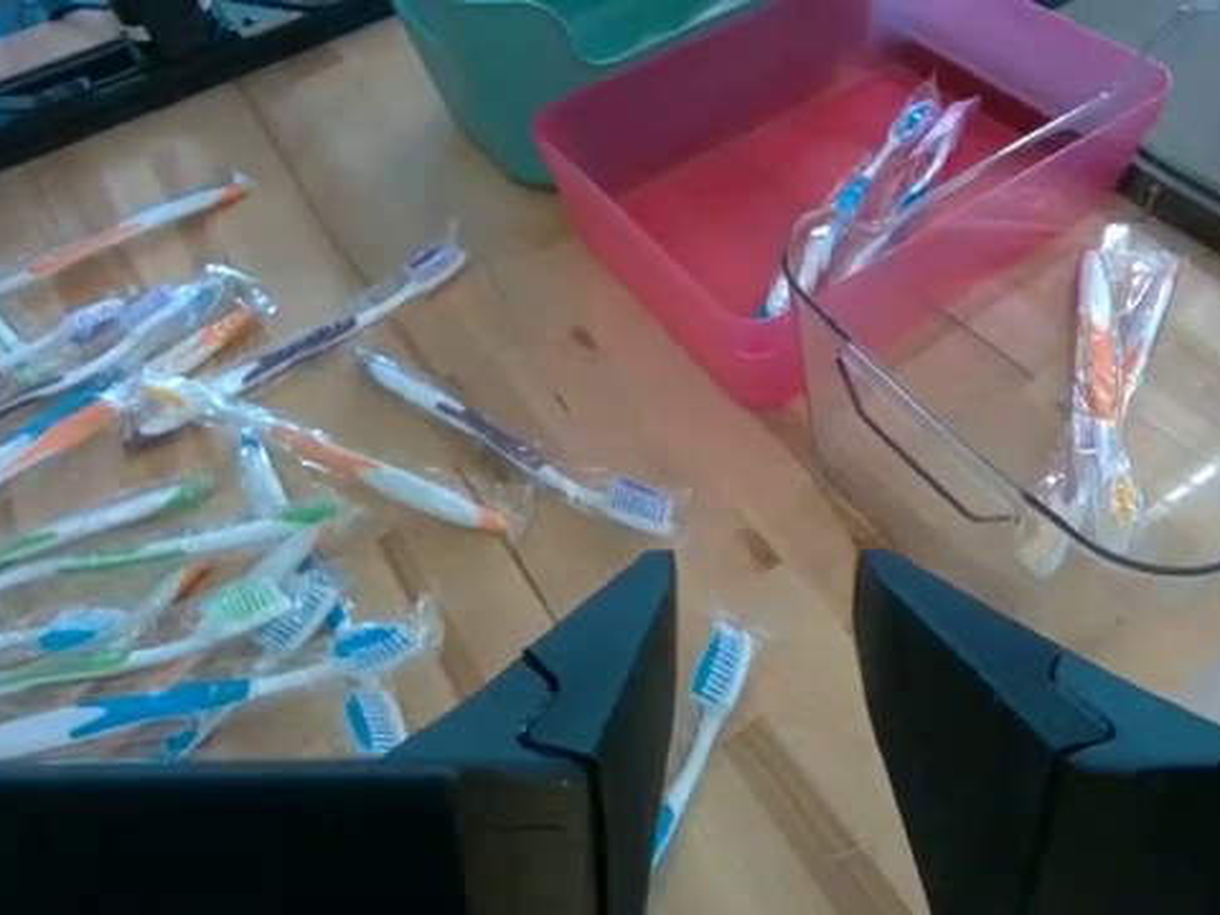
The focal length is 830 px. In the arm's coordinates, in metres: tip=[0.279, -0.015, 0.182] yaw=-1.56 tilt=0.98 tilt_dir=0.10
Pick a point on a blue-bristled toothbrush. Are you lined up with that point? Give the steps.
Blue-bristled toothbrush: at (728, 657)
Where the gripper would land if lowered straight down: (819, 857)
Gap right in the picture ≈ -0.027 m
Gap up in the picture ≈ 0.062 m
Picture right, in the arm's axes = (cos(yaw), sin(yaw)) = (cos(-1.56), sin(-1.56)) = (0.011, -1.000)
Picture up, in the arm's axes = (-sin(yaw), cos(yaw)) = (1.000, 0.011)
Move = gap right · picture right + gap up · picture up = -0.027 · (0.011, -1.000) + 0.062 · (1.000, 0.011) = (0.062, 0.028) m
New position = tip + move = (0.279, -0.015) + (0.062, 0.028) = (0.341, 0.013) m
Length of the move = √(0.062² + 0.028²) = 0.068 m
Lined up (within 0.02 m)? 0.068 ≥ 0.02, so no
